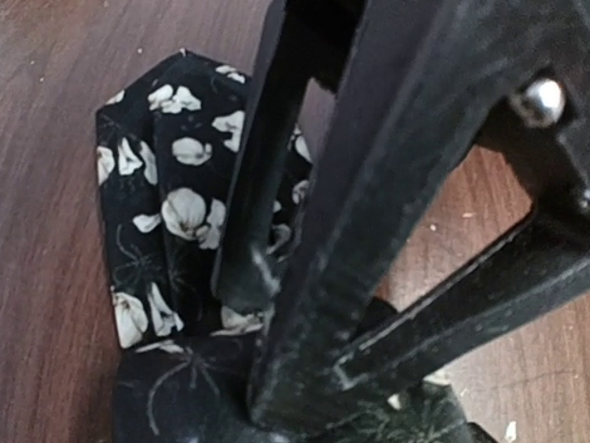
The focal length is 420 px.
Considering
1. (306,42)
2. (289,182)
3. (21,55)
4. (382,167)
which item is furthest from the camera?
(21,55)

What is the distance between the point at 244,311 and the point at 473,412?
0.263 feet

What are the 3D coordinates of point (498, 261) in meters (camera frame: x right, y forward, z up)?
(0.034, 0.065, -0.007)

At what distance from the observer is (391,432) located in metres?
0.065

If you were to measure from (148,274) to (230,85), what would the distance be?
8.2 cm

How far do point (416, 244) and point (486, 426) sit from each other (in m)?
0.068

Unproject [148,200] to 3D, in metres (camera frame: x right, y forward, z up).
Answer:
(-0.048, 0.133, 0.007)

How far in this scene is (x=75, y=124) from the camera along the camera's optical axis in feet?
0.499

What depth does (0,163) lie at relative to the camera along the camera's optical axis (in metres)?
0.139

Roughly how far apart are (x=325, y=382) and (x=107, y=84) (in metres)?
0.159

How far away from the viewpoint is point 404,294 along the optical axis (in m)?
0.135

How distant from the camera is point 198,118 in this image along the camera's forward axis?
147 millimetres

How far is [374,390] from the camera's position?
0.064 metres

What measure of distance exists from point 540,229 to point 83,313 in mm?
123

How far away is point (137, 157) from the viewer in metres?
0.139

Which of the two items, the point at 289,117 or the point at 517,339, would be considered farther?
the point at 517,339

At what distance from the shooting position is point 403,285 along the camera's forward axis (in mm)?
137

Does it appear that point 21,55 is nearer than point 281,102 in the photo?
No

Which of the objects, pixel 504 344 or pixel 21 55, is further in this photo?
pixel 21 55

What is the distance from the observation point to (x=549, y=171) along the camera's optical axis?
0.172 feet

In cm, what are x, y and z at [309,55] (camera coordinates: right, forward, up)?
(0.3, 9.2, 3.8)

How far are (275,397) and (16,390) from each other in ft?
0.313

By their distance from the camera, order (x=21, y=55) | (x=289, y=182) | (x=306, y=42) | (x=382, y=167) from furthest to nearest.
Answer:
(x=21, y=55)
(x=289, y=182)
(x=306, y=42)
(x=382, y=167)
